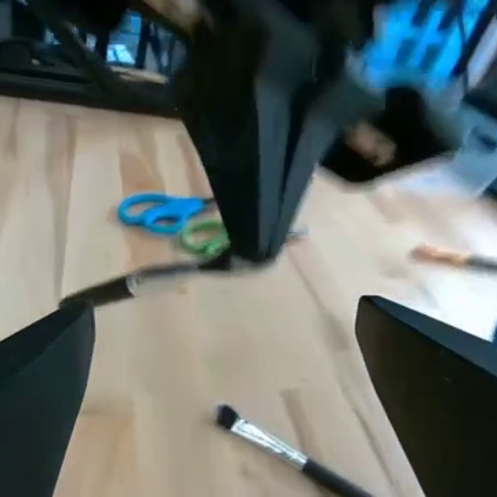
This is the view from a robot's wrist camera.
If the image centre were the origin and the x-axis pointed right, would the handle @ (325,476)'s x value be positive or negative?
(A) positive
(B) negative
(A)
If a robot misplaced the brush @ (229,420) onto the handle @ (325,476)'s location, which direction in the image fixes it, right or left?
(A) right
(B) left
(B)
